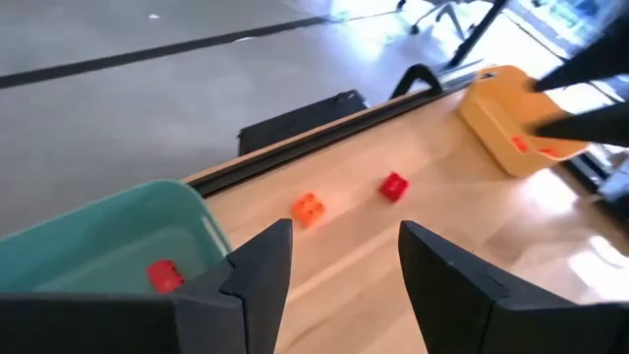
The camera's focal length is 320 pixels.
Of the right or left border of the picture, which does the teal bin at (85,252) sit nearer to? left
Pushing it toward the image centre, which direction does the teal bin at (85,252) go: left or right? right
